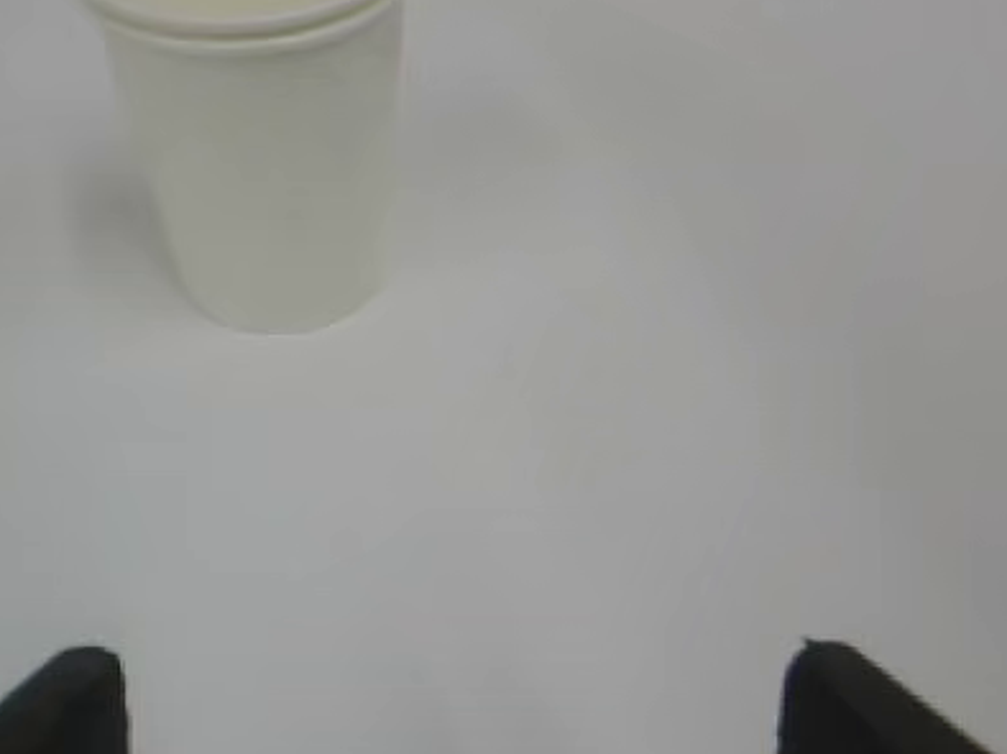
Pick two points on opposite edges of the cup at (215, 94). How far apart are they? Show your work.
True span: about 6.1 cm
Edges: (117, 85), (394, 111)
Span in pixels = sqrt((394 - 117)^2 + (111 - 85)^2) = 278 px
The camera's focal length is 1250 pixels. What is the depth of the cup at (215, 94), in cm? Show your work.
Depth = focal length * true span / span in pixels = 1250 * 6.1 / 278 = 27.4 cm
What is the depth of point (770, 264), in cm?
33.2
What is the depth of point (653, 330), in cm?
31.3
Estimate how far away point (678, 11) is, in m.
0.431
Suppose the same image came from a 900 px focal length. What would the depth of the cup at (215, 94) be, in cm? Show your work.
Depth = focal length * true span / span in pixels = 900 * 6.1 / 278 = 19.7 cm
